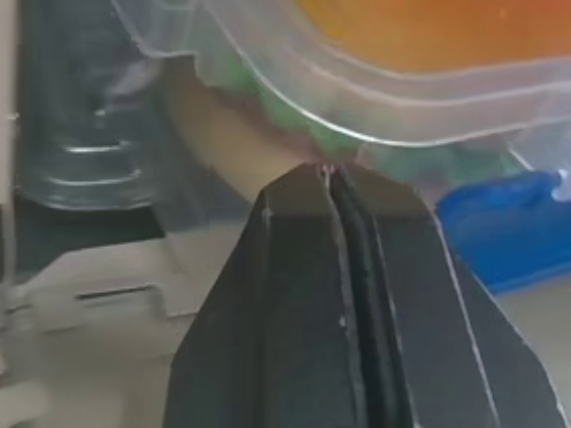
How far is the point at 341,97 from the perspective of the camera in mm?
99

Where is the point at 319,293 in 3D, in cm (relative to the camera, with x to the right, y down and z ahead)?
(0.3, 0.7, 6.8)

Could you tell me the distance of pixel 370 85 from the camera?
0.098 metres

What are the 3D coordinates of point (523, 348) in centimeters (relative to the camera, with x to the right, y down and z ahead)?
(1.9, 1.1, 6.6)

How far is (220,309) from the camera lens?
7.1 cm

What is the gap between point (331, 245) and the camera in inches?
2.89

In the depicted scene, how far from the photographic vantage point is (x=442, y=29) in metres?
0.136

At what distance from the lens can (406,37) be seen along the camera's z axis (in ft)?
0.445

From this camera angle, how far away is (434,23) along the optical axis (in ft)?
0.446

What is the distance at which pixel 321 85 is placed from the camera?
98 mm

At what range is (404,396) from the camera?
6.1cm
